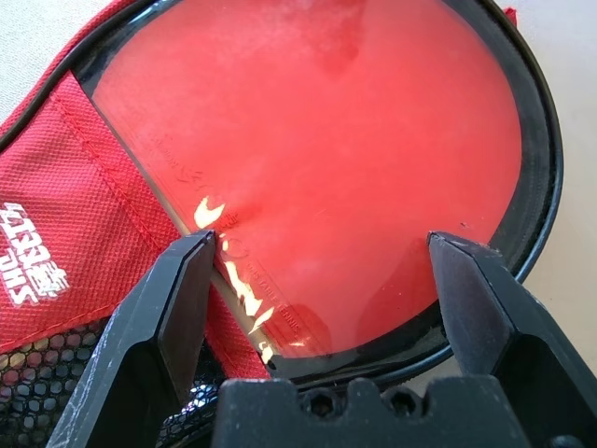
From the camera, how far is the round red rubber-faced ping-pong paddle @ (308, 168)? Tell me briefly.
Answer:
Estimated at 12.9 centimeters.
How far away does the spot at pixel (386, 166) sit from the point where this was shot? Tell me briefly.
Answer:
Roughly 13.1 centimeters from the viewpoint.
So how far away from us is the spot at pixel (487, 231) in this picture? Answer in a sentence.
Answer:
It's 12.7 centimeters away.
Is the separation between the spot at pixel (95, 234) and the camera under 20 centimeters? Answer yes or no.
Answer:
Yes
Which is nearest the camera out of the spot at pixel (515, 178) and the spot at pixel (242, 340)? Tell me briefly.
Answer:
The spot at pixel (242, 340).
Please verify whether the lens is less than 27 centimeters from the spot at pixel (180, 162). Answer yes or no.
Answer:
Yes
24 centimeters: is the spot at pixel (506, 216) farther than that from the camera? Answer yes or no.
Answer:
No
